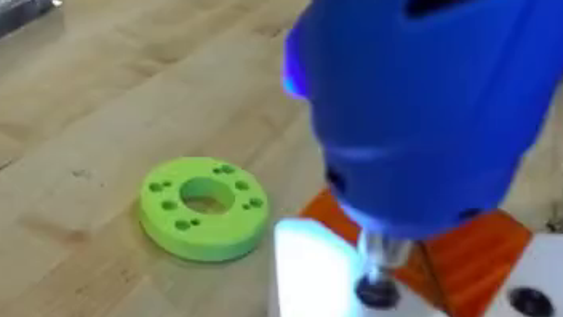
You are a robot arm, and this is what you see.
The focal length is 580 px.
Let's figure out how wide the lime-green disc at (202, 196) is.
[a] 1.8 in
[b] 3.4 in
b
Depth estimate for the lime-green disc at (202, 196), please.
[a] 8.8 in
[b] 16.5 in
b
